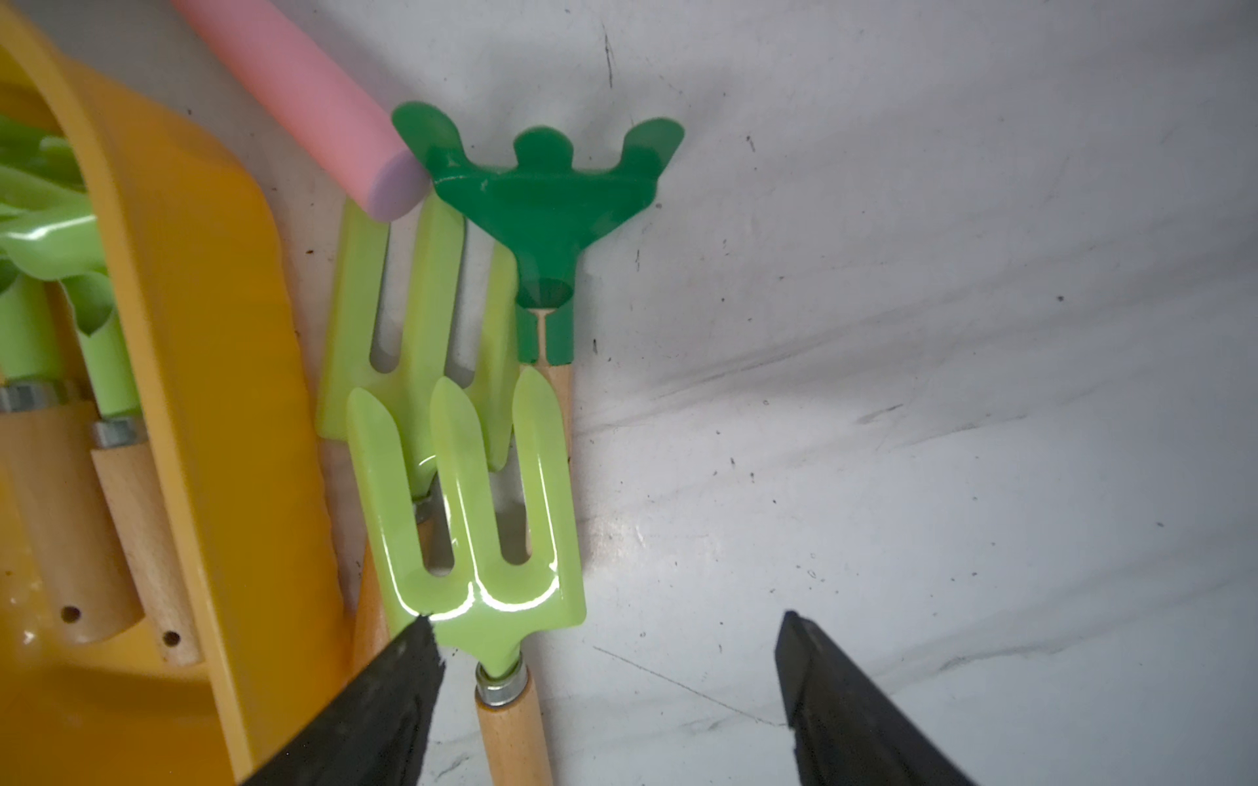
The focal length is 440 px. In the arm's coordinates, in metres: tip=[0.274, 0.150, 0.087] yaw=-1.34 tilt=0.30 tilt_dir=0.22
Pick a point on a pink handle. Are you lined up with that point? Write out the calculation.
Pink handle: at (338, 124)
Spot straight below the gripper: (615, 501)
Offset right in the image ≈ -0.080 m
Offset up in the image ≈ 0.115 m
Image right, in the arm's axes = (cos(yaw), sin(yaw)) = (cos(-1.34), sin(-1.34)) = (0.229, -0.973)
Image up, in the arm's axes = (-sin(yaw), cos(yaw)) = (0.973, 0.229)
Move = offset right * image right + offset up * image up = -0.080 * (0.229, -0.973) + 0.115 * (0.973, 0.229) = (0.094, 0.104) m
New position = tip + move = (0.274, 0.150) + (0.094, 0.104) = (0.368, 0.254) m
Distance to move = sqrt(0.094^2 + 0.104^2) = 0.140 m
Lined up (within 0.02 m)? 0.140 >= 0.02, so no
